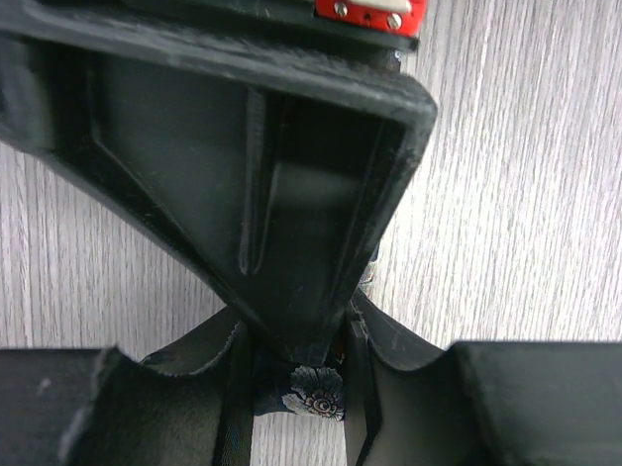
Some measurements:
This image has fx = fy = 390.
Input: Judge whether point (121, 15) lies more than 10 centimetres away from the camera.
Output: No.
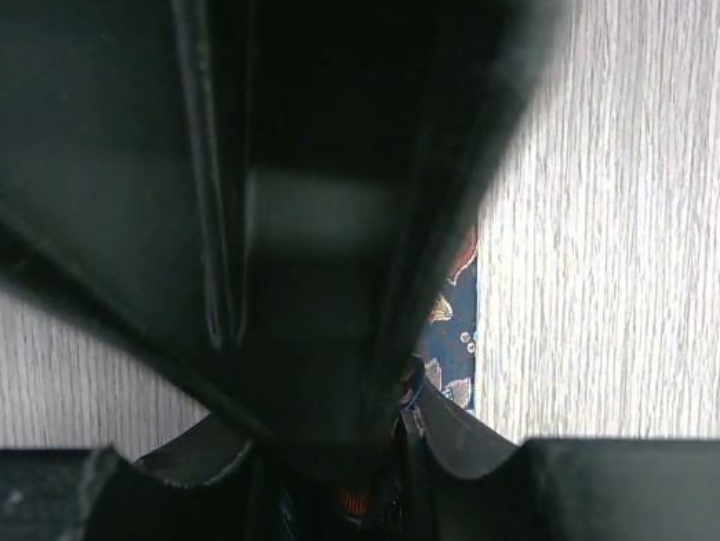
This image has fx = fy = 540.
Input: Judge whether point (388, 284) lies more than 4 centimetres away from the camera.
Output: Yes.
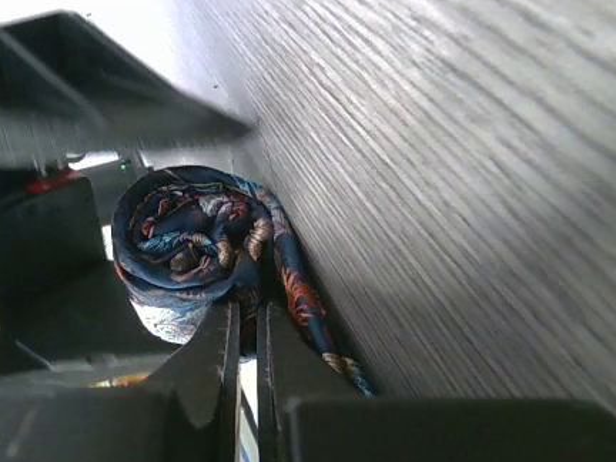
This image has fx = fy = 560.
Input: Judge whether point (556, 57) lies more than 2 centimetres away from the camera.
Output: Yes.
